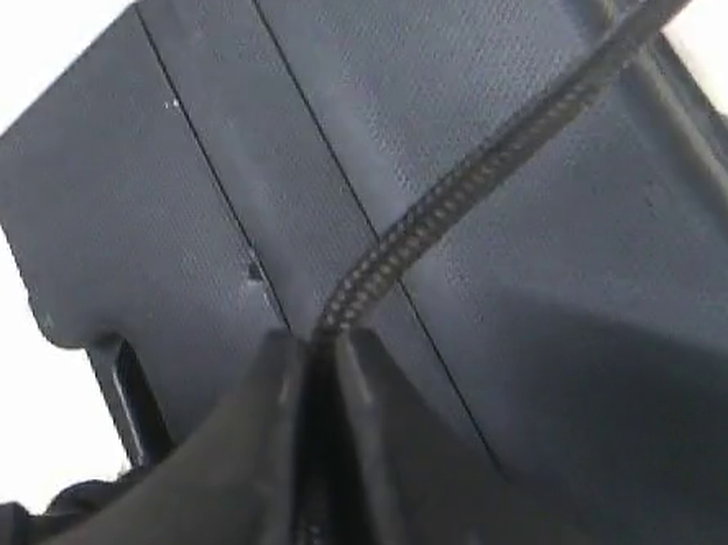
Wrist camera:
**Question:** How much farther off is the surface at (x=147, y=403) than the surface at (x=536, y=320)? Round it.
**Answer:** 8 centimetres

